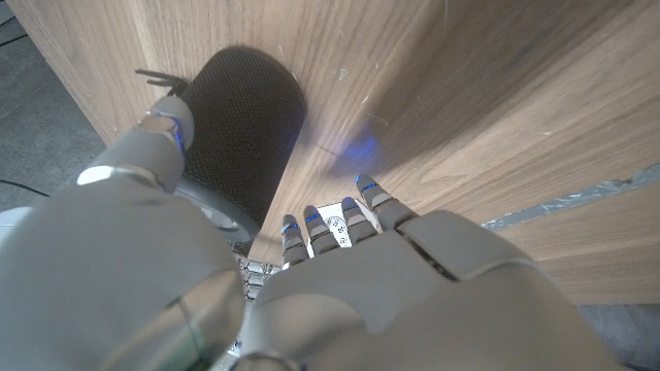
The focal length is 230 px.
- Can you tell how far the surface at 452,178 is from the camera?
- around 206 mm
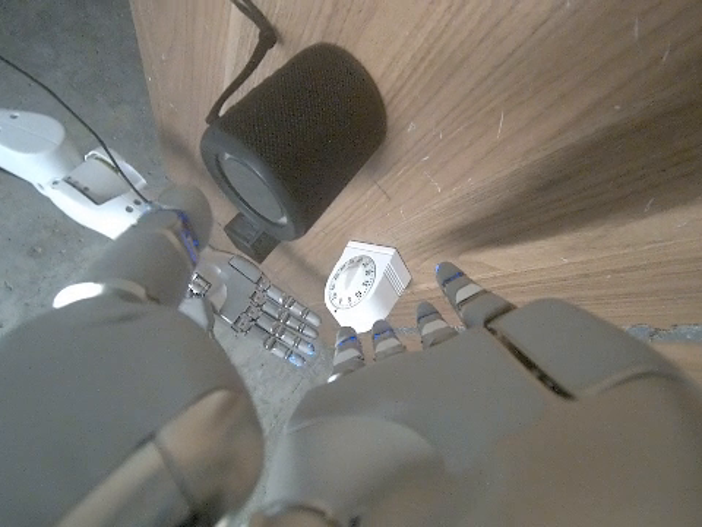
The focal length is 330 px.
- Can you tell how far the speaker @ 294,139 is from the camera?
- around 198 mm
